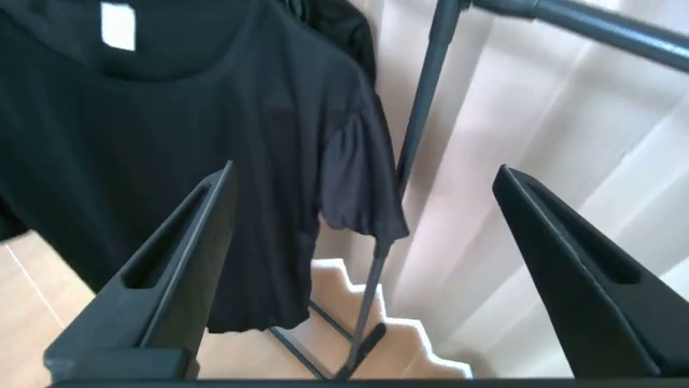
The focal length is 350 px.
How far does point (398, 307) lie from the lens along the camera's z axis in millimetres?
1210

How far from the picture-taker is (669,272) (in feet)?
1.774

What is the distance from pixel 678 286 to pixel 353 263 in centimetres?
92.1

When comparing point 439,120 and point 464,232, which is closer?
point 439,120

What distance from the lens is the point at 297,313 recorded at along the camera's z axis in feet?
2.242

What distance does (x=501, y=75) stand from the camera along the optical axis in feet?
1.756

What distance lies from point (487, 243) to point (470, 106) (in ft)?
1.201

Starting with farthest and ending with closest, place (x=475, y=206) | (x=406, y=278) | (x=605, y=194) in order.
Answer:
(x=406, y=278)
(x=475, y=206)
(x=605, y=194)

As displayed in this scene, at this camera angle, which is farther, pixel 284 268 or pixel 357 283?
pixel 357 283

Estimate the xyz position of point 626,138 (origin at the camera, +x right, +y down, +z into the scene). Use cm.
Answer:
(39.8, -7.6, 47.9)

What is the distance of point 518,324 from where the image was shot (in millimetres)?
883

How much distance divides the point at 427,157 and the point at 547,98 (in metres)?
0.244

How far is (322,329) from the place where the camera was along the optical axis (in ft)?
4.005

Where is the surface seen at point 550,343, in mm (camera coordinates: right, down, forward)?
(492, 354, 806)

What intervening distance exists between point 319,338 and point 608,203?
0.959 metres

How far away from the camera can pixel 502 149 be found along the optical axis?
63.6cm

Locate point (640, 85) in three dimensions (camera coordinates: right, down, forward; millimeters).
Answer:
(386, -138, 442)

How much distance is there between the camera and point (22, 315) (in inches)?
43.99

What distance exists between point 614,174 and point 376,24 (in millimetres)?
454

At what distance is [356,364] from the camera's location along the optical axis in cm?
113.5

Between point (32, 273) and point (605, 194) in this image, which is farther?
point (32, 273)

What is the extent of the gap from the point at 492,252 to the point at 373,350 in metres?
0.608

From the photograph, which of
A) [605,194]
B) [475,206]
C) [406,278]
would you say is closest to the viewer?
[605,194]
